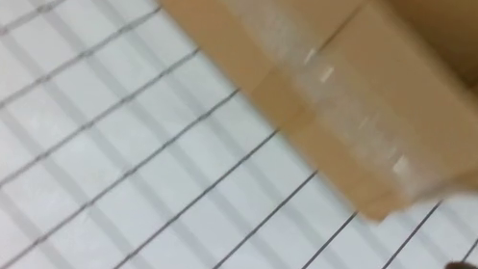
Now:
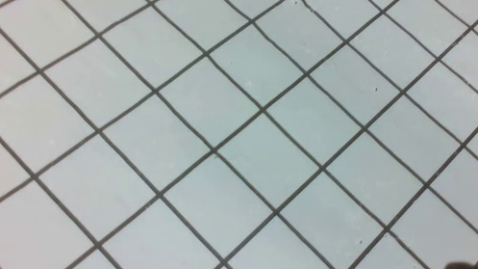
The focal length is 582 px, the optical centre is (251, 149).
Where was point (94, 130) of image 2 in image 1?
out of view
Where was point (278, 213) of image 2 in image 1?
out of view
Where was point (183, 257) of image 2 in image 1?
out of view
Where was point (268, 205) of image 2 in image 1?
out of view
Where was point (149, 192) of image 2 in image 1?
out of view
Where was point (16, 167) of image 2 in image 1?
out of view
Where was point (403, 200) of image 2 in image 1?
out of view
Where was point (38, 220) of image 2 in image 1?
out of view
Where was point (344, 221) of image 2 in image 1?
out of view
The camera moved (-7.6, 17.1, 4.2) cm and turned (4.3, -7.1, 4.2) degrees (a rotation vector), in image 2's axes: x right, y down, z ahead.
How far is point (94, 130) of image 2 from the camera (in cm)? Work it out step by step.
Same point in image 1: out of view, so can't triangulate
Estimated depth ≈ 31.9 cm
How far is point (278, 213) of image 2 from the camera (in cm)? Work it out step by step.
Same point in image 1: out of view, so can't triangulate
Estimated depth ≈ 32.0 cm
